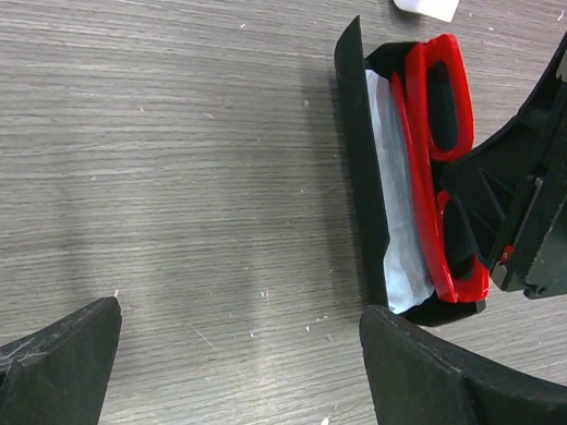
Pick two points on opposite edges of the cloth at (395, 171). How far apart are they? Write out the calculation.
Actual size ≈ 13.5 cm
Edges: (384, 78), (411, 307)
Size in the image = √((411 − 384)² + (307 − 78)²) = 231 px
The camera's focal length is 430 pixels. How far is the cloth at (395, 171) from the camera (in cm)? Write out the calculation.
Distance = focal length × actual size / size in the image = 430 × 13.5 / 231 = 25.1 cm
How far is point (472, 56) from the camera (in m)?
0.302
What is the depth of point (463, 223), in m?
0.228
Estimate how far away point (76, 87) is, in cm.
19.8
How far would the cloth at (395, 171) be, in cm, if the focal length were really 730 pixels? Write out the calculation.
Distance = focal length × actual size / size in the image = 730 × 13.5 / 231 = 42.7 cm
